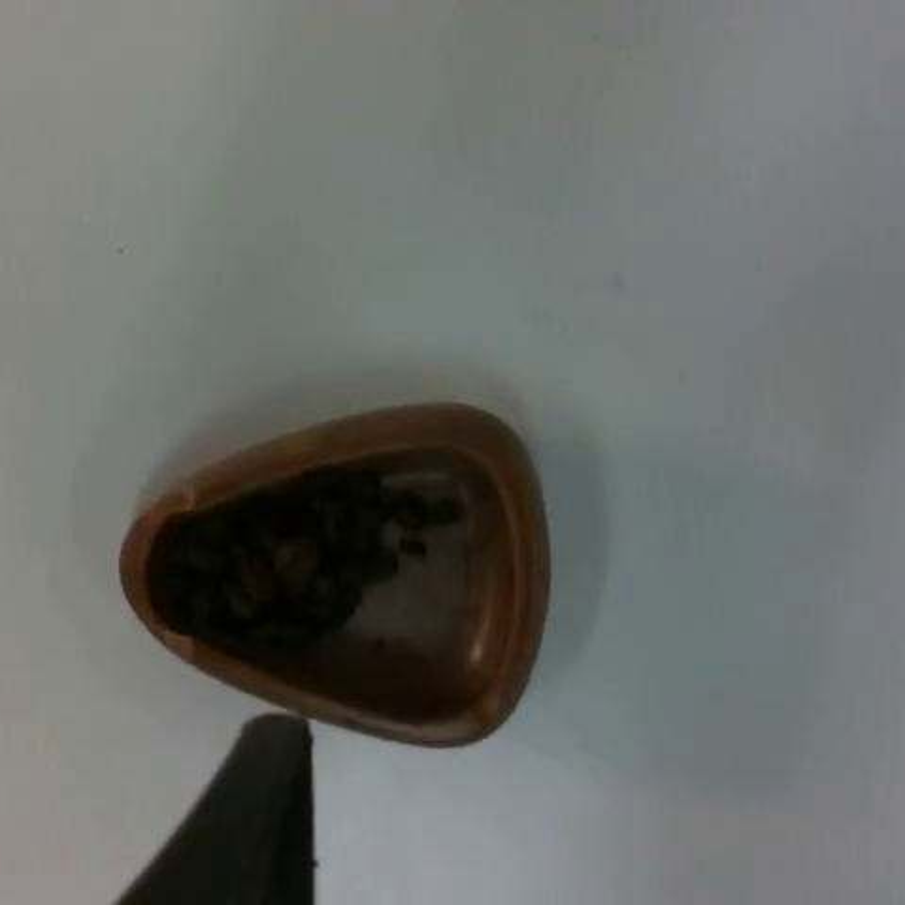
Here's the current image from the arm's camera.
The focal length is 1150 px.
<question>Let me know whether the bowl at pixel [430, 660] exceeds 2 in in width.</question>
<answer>Yes</answer>
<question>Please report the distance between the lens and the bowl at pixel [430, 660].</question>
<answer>About 26.7 cm</answer>
